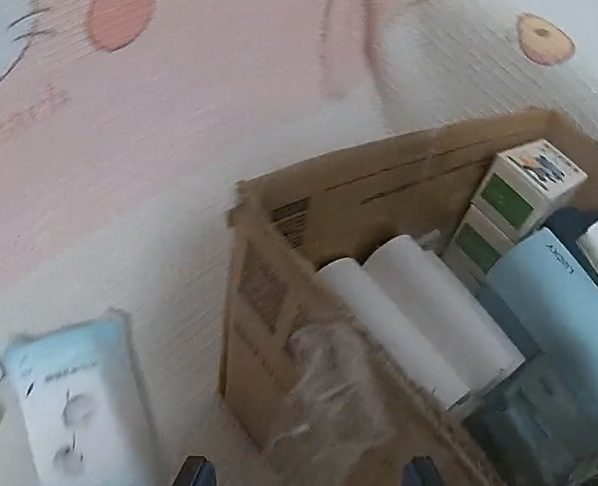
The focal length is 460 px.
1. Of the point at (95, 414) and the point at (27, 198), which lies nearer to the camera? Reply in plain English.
Between the point at (95, 414) and the point at (27, 198), the lens is nearest to the point at (95, 414).
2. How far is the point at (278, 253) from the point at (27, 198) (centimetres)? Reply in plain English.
The real-world distance between the point at (278, 253) and the point at (27, 198) is approximately 30.7 centimeters.
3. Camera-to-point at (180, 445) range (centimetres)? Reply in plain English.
The camera sees the point at (180, 445) at a depth of 28.0 centimeters.
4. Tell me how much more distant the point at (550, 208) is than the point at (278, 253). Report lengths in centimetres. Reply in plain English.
Taking the point at (278, 253) as the reference, the point at (550, 208) is farther away by 12.2 centimeters.
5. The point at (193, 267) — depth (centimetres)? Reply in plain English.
The camera depth at the point at (193, 267) is 37.7 centimeters.
